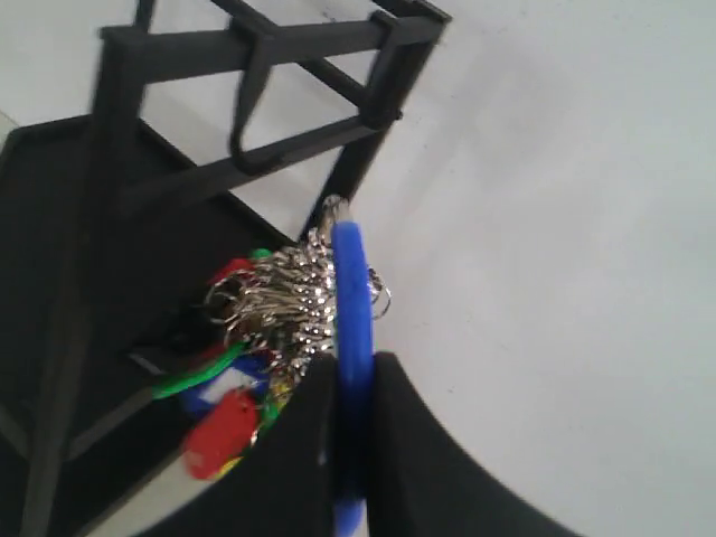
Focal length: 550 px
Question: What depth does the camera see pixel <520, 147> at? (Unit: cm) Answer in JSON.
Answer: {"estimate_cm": 41.7}

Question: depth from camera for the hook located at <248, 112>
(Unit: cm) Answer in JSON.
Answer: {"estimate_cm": 20.0}

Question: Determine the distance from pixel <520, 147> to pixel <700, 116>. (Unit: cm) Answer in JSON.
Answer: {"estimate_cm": 11.4}

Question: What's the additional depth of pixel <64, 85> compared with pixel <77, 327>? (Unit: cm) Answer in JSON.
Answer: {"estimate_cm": 40.1}

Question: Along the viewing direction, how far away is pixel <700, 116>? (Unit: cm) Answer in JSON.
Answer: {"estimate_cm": 35.5}

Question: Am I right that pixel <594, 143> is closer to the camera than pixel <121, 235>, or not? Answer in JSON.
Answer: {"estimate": false}

